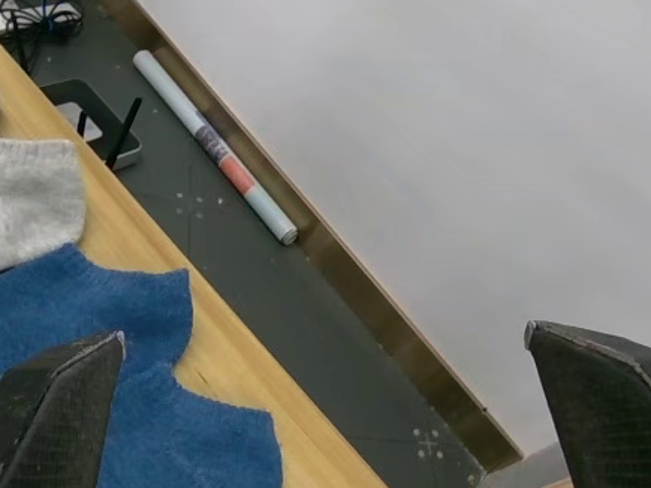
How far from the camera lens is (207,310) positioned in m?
0.316

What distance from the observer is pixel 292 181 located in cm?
124.2

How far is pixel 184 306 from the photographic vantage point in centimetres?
30.1

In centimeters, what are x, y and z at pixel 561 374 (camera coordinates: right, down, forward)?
(3.8, 2.1, 9.5)

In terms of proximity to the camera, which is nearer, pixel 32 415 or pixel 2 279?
pixel 32 415

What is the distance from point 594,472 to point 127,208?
31.0 cm

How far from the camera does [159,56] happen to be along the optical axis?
1.381 metres

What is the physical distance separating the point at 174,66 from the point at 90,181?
109.6cm

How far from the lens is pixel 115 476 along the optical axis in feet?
0.752

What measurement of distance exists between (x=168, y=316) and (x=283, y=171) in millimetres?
969

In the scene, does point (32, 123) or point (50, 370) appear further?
point (32, 123)

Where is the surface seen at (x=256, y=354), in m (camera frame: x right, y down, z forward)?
(-0.037, 0.059, 0.308)

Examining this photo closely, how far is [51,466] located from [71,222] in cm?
27.8

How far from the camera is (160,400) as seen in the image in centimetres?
26.3

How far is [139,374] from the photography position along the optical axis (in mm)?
270

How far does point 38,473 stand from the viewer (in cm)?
6.4

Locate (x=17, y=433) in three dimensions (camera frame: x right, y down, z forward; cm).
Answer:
(-3.5, 2.1, 6.2)

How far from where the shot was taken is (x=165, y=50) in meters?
1.359

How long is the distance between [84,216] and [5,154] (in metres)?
0.062

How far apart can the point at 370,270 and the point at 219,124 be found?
479 mm

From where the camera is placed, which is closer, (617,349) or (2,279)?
(617,349)
